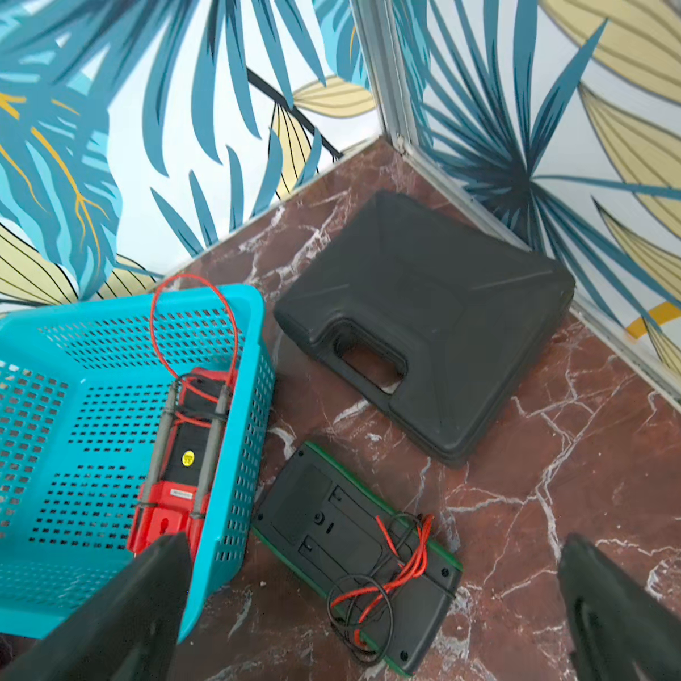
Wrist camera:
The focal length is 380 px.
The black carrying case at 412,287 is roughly 22.8 cm across.
